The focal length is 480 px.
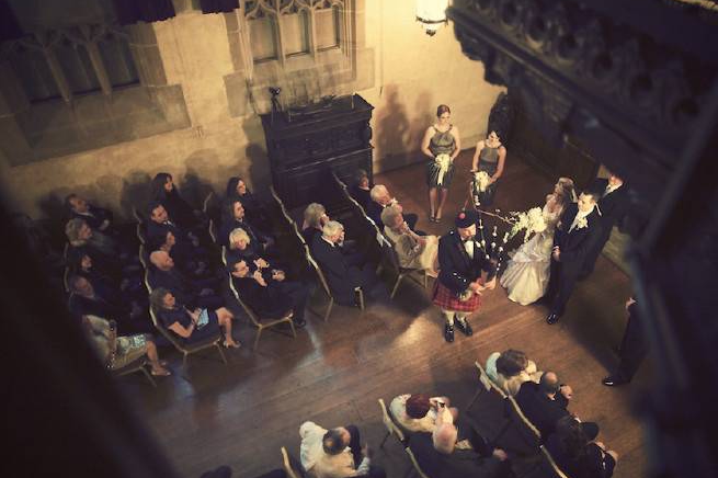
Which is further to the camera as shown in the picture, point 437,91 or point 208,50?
point 437,91

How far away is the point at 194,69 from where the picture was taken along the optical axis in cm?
634

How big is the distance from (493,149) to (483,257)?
2.27 meters

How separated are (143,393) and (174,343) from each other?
30.4 inches

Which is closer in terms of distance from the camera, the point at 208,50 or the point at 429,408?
the point at 429,408

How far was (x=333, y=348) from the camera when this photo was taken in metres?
5.59

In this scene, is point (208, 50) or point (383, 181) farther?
point (383, 181)

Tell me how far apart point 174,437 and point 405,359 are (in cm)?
255

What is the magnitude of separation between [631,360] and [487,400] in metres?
1.56

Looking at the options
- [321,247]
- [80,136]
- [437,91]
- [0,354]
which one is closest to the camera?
[0,354]

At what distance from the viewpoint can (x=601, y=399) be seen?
5012mm

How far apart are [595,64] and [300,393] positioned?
4592 mm

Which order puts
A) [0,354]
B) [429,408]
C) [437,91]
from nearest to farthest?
[0,354] → [429,408] → [437,91]

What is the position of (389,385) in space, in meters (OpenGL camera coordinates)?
(0.34, -1.60, -5.18)

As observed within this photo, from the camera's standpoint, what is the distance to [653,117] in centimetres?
113

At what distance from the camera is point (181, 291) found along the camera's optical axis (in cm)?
536

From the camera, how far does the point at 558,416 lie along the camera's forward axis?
3.98m

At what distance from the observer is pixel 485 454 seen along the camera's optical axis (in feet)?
13.2

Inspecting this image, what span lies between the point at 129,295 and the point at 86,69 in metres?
3.07

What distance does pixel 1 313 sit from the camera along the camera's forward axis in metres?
0.52

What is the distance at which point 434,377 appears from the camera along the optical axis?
5.25 m

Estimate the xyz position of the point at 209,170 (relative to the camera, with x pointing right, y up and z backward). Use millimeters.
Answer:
(-2243, 1029, -7247)

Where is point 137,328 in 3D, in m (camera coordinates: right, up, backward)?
(-2.43, -0.98, -5.27)
